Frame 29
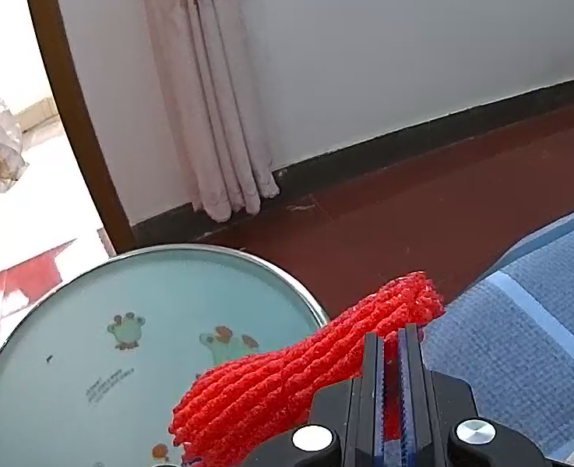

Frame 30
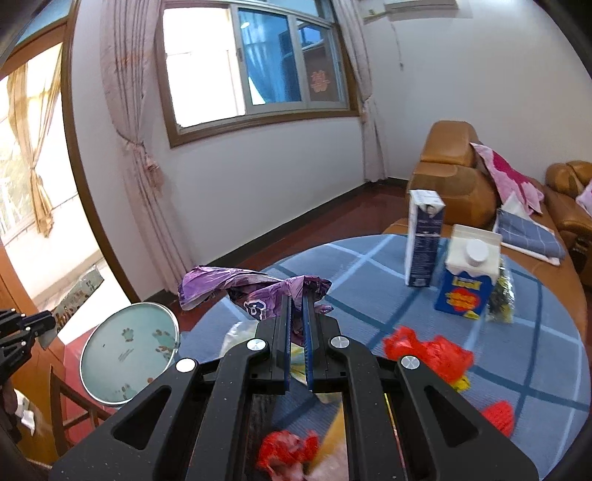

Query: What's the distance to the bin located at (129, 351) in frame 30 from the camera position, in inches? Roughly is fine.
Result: Roughly 14 inches
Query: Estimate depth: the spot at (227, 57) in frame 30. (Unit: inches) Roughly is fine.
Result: Roughly 43 inches
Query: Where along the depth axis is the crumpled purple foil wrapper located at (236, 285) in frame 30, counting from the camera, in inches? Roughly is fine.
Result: Roughly 5 inches
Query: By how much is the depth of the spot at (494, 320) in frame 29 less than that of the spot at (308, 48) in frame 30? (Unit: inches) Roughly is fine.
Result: 51 inches
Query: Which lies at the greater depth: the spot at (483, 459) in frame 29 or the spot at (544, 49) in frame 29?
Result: The spot at (544, 49) in frame 29
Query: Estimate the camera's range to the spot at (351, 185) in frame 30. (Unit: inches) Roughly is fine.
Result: Roughly 89 inches
